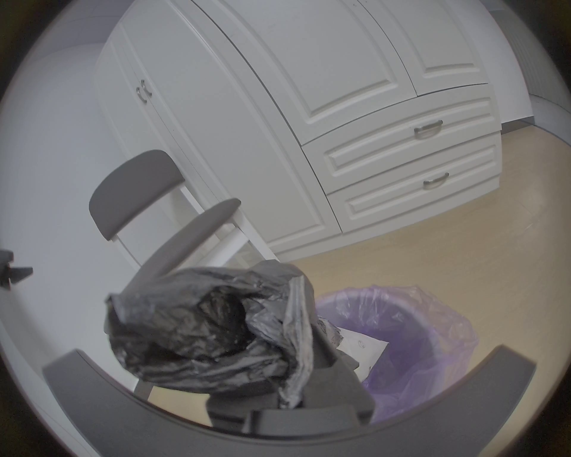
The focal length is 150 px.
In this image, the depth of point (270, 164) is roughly 19.6 in.
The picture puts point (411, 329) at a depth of 5.6 in.
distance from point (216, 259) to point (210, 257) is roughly 0.5 in
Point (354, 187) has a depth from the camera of 19.1 in.
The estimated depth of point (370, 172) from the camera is 17.3 in.
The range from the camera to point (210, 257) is 11.1 in.
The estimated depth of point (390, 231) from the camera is 21.9 in.
